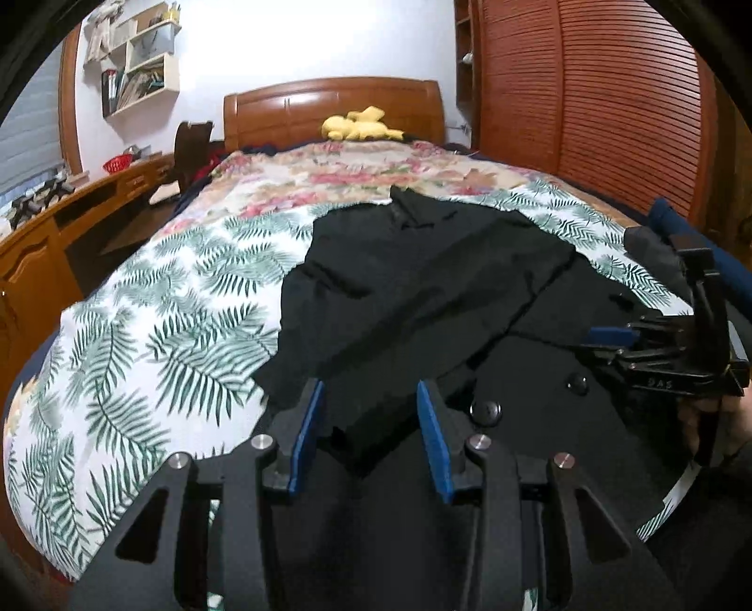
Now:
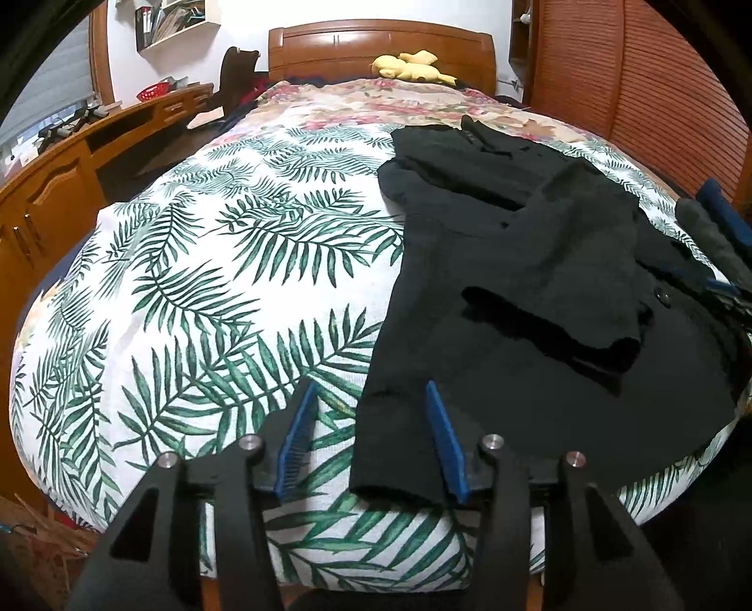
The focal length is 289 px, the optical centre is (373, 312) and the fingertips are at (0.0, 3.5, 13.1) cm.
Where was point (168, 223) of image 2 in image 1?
[109, 348]
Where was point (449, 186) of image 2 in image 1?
[346, 291]
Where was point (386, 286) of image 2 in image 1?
[251, 428]
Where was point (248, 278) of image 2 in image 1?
[164, 410]
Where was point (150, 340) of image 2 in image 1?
[101, 459]
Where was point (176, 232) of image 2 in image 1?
[115, 356]
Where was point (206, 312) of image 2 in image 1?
[136, 439]
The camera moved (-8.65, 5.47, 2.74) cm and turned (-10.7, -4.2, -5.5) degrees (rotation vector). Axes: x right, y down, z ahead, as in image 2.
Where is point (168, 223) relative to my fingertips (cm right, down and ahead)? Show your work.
In image 1: (109, 348)
Lens distortion: too large to triangulate
Depth ≈ 22.2 cm
Right of the camera ≈ -20.2 cm
Down from the camera ≈ -8.7 cm
Offset = (right, down, depth) − fingertips = (-20.2, -8.7, 22.2) − (0.0, 3.5, 13.1) = (-20.2, -12.2, 9.1) cm
Between the fingers? no
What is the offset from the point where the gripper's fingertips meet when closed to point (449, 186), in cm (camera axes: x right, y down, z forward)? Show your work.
In image 1: (346, 291)
Lens distortion: too large to triangulate
Depth ≈ 29.0 cm
Right of the camera ≈ 8.4 cm
Down from the camera ≈ -13.9 cm
Offset = (right, down, depth) − fingertips = (8.4, -13.9, 29.0) − (0.0, 3.5, 13.1) = (8.4, -17.4, 15.9) cm
Between the fingers? no
